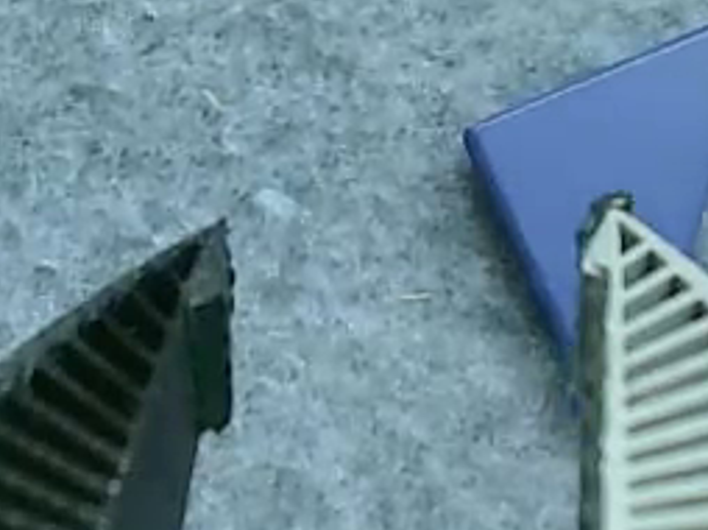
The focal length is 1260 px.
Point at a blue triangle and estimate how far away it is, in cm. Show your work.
Position in the image: (645, 126)
Edge pixels: (611, 68), (693, 248)
Size in the image = sqrt((693 - 611)**2 + (248 - 68)**2) = 198 px
True size ~ 2.7 cm
Distance from the camera = focal length * true size / size in the image = 1260 * 2.7 / 198 = 17.2 cm
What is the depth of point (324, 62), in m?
0.19
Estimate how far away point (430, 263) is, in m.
0.18
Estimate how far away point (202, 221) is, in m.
0.18
